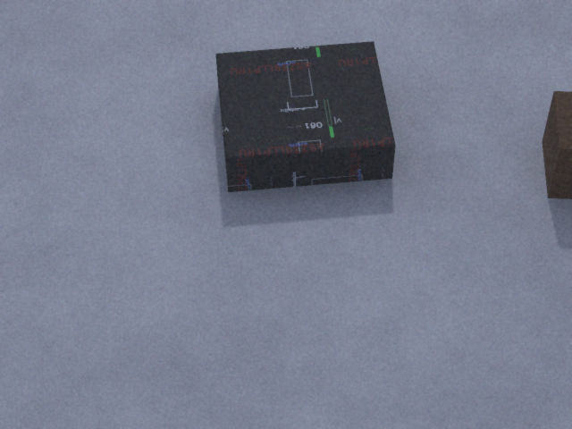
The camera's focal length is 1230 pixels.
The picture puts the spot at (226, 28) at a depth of 27.8 inches.
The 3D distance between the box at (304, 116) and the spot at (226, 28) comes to 4.2 inches.
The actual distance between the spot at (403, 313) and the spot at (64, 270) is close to 6.5 inches.
